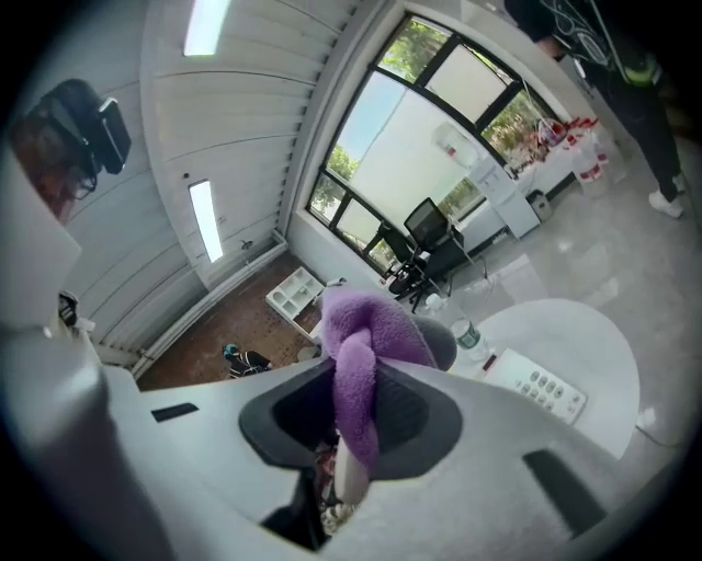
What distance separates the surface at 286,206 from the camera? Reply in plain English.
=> Somewhere near 2.89 m.
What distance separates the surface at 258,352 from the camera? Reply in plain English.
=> Somewhere near 2.56 m.
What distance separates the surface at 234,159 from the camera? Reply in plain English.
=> Somewhere near 1.43 m.
